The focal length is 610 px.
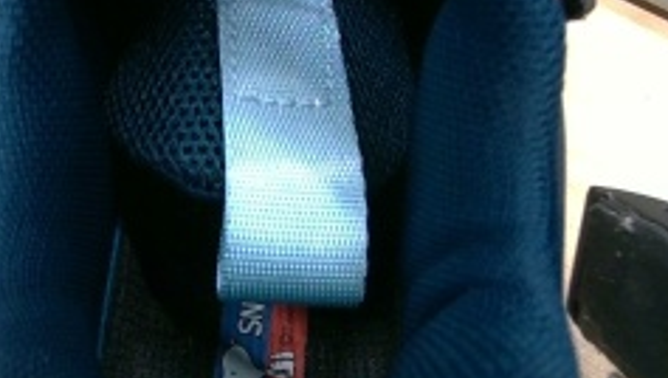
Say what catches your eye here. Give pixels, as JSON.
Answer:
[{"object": "sneaker", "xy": [266, 173]}]

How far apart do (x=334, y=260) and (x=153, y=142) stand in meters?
0.024

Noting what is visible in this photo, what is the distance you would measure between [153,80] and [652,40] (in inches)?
6.05

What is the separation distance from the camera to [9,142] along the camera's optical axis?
0.184ft

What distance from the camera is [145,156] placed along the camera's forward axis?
0.217 ft

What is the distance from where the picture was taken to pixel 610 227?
3.74 inches

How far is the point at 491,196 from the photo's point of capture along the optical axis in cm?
6.7

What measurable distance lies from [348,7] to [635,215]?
0.050 m

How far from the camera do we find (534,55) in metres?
0.064

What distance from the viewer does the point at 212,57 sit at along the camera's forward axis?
0.068 metres

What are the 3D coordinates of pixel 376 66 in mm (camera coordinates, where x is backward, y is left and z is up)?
(-75, -5, 15)

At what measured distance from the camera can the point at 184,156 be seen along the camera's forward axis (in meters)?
0.066

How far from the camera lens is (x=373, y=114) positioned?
0.074 m

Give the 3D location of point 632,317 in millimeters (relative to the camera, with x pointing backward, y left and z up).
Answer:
(-92, -41, -18)
